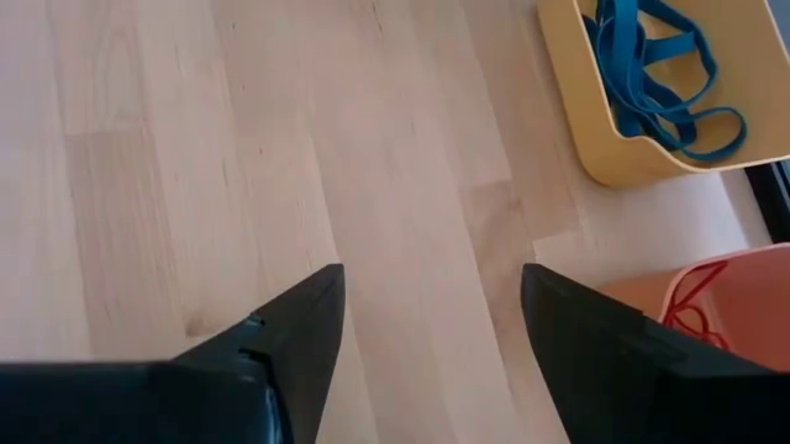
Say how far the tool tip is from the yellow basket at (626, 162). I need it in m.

Approximately 0.229m.

